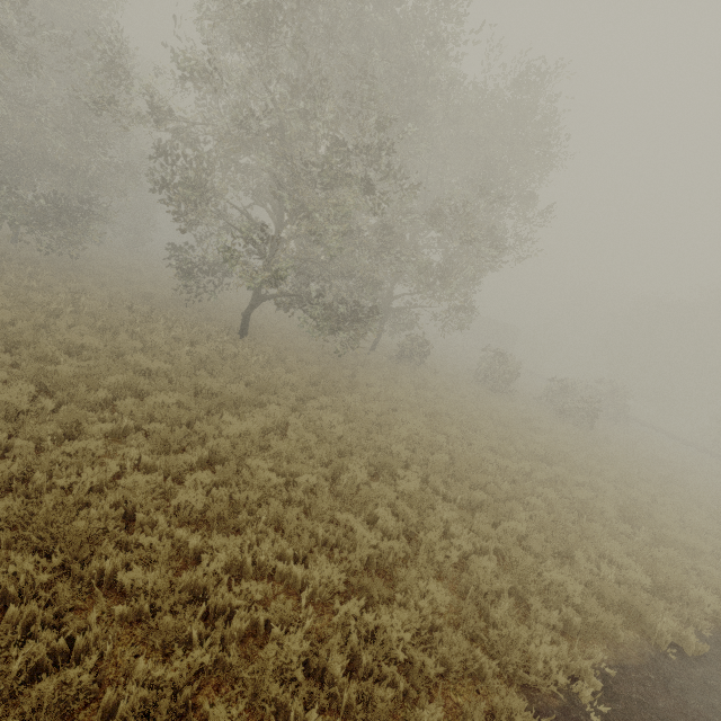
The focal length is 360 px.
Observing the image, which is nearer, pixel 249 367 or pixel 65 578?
pixel 65 578

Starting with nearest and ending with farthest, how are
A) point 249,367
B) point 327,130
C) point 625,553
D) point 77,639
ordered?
point 77,639 → point 625,553 → point 327,130 → point 249,367

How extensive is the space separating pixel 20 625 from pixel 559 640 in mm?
7466

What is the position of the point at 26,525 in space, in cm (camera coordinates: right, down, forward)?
(-437, 216, 472)

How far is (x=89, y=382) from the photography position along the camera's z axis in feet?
27.6

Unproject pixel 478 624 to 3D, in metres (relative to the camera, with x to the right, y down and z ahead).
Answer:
(1.81, 4.05, 5.53)

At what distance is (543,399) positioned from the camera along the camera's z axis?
27.9 metres

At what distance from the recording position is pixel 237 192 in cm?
1750

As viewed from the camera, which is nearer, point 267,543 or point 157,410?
point 267,543

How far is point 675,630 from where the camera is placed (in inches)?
269

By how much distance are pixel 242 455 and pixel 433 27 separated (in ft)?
54.7

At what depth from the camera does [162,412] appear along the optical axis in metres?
8.29

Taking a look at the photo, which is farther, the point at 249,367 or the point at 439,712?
the point at 249,367

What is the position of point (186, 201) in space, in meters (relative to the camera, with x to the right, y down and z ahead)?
(-6.72, -6.15, 13.91)

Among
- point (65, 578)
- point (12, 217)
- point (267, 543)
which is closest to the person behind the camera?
point (65, 578)

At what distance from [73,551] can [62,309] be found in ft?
40.2

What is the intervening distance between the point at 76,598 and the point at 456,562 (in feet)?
20.4

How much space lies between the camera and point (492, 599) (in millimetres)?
6574

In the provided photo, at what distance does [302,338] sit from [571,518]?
15729 mm

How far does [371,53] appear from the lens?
12.1 m

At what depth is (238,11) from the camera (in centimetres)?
1109
